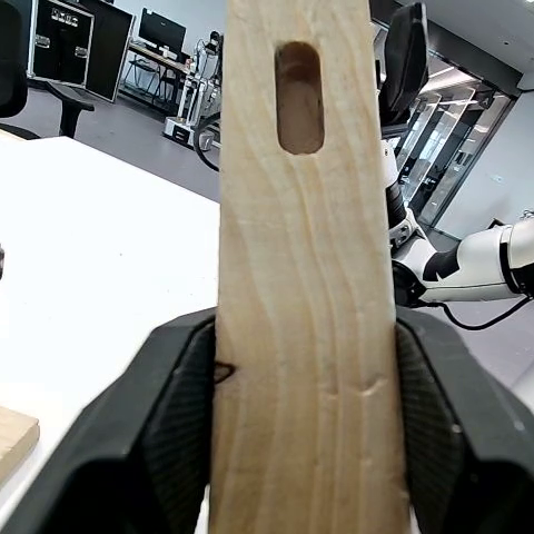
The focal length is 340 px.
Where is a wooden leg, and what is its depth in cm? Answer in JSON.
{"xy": [309, 461], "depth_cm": 7.2}
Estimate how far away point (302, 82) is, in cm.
9.1
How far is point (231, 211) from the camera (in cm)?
8.2
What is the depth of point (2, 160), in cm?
54.8
